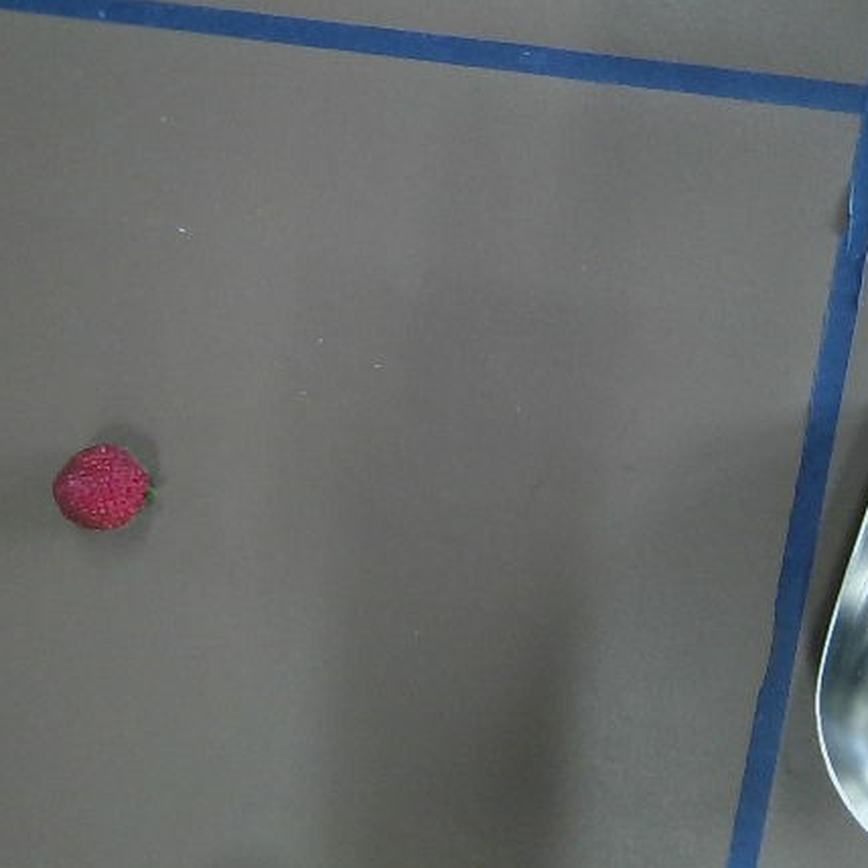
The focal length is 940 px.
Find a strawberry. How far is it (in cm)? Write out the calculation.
Location: (104, 485)
Endpoints: (70, 458), (131, 518)
Apparent size = √((131 − 70)² + (518 − 458)²) = 86 px
Actual size ≈ 3.0 cm
Distance from the camera = focal length × actual size / apparent size = 940 × 3.0 / 86 = 32.8 cm
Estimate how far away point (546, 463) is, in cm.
33.4
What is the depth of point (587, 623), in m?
0.33
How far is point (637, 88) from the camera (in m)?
0.33
